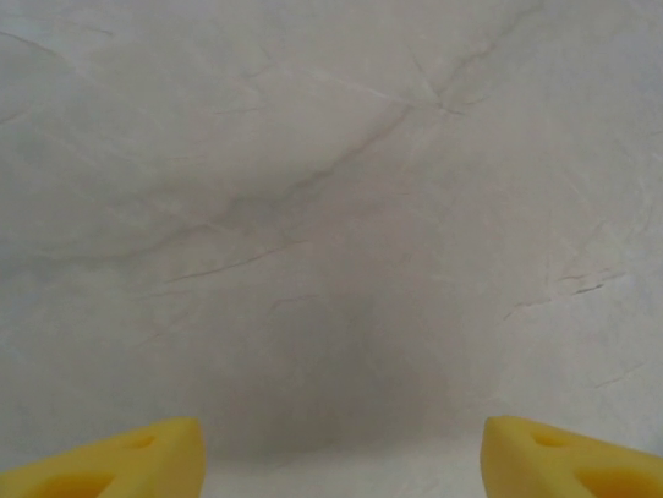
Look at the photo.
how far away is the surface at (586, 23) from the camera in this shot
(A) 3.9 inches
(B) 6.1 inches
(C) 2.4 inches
(B) 6.1 inches
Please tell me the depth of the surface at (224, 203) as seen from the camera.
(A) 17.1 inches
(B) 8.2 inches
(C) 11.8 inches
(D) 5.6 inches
(D) 5.6 inches
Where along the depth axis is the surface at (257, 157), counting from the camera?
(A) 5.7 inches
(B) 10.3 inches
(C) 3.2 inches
(A) 5.7 inches
